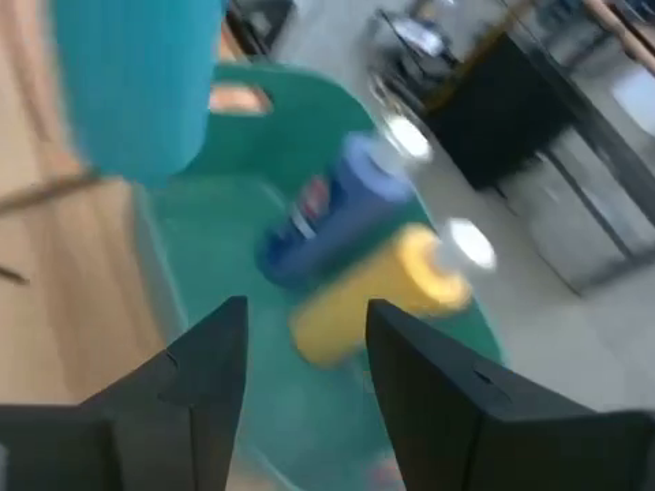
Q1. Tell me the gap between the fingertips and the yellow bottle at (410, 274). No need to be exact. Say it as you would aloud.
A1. Fifteen centimetres.

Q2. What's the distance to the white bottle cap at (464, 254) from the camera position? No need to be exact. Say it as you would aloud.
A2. Twenty-four centimetres.

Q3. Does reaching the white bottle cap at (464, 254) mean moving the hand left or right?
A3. Right.

